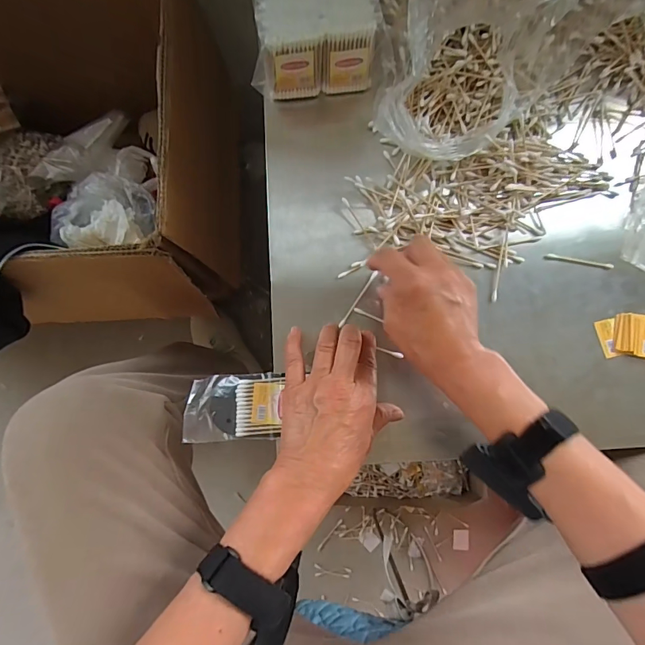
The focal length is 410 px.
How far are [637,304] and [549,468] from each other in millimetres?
265

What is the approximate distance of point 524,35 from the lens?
1.424 ft

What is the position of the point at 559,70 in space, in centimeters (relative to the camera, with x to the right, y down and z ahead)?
(26.3, -28.0, 46.1)

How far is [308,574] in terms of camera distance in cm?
81.8

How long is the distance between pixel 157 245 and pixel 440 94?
358 mm

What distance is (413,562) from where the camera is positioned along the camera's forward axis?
0.83 m

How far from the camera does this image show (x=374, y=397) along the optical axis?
0.36 metres

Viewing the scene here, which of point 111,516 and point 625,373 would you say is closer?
point 111,516

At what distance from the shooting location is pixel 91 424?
1.260 ft

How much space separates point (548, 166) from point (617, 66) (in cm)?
14.6

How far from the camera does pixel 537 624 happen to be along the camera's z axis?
0.35m

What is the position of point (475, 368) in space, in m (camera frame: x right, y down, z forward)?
(0.118, 0.036, 0.320)

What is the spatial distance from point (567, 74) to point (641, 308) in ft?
0.90

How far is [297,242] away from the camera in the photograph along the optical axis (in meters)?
0.44

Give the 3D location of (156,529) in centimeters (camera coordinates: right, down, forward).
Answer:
(-14.5, 18.2, 36.4)

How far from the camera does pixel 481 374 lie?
12.37 inches

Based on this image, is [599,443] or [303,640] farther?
[599,443]

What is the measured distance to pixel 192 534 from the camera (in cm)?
37.9

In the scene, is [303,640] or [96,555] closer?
[96,555]

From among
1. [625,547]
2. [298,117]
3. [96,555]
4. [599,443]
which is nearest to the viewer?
[625,547]

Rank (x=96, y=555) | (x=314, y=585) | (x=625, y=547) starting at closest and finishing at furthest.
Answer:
(x=625, y=547) < (x=96, y=555) < (x=314, y=585)

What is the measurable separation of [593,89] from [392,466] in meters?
0.67

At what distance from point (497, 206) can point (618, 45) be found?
234 mm
